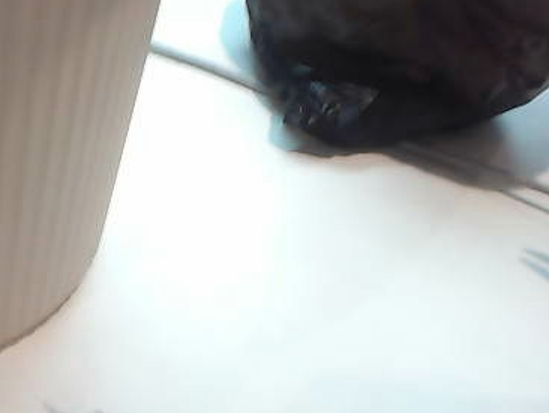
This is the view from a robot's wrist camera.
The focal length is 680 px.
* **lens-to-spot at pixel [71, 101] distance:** 22.4 cm.
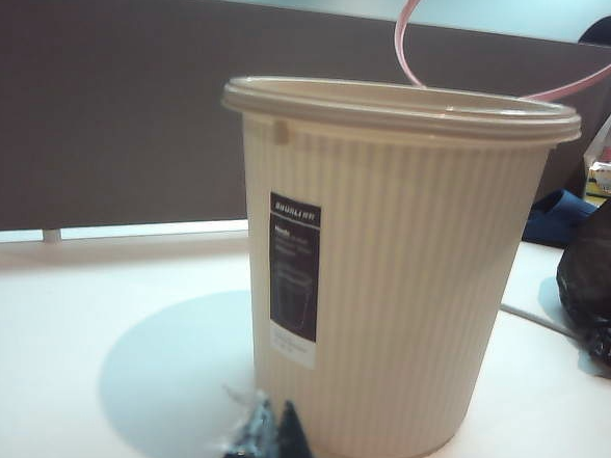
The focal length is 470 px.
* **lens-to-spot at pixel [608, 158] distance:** 90.9 cm.
